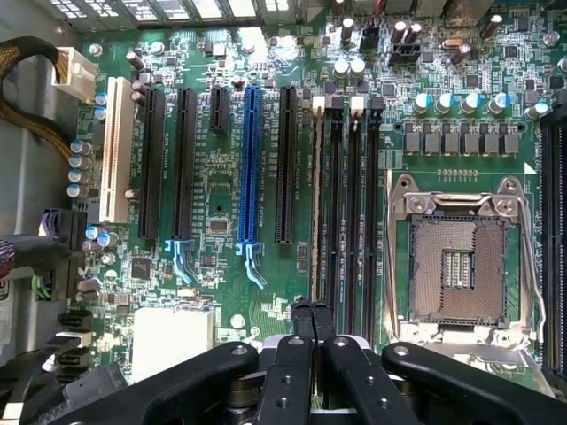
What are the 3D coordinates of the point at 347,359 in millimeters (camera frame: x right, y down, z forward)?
(18, 40, 98)

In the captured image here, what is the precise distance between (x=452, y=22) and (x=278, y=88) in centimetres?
10.4

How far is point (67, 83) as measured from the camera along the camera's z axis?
197 millimetres

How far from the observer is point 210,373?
90 mm

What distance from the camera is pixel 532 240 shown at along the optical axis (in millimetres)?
186

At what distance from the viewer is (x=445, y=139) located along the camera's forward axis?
18.8cm

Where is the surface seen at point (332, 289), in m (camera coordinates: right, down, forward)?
(0.028, 0.040, 0.194)

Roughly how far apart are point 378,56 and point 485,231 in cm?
11.6

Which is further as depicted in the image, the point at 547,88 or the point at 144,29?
the point at 144,29

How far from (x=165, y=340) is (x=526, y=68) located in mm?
255

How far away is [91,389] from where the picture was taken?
0.513 ft

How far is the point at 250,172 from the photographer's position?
0.198 meters

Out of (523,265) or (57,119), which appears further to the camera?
(57,119)

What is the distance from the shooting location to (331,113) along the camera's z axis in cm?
19.6

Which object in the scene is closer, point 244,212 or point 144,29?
point 244,212

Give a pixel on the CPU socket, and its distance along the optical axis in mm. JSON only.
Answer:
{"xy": [461, 266], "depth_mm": 189}

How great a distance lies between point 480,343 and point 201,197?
0.175 m

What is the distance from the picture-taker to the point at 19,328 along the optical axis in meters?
0.196
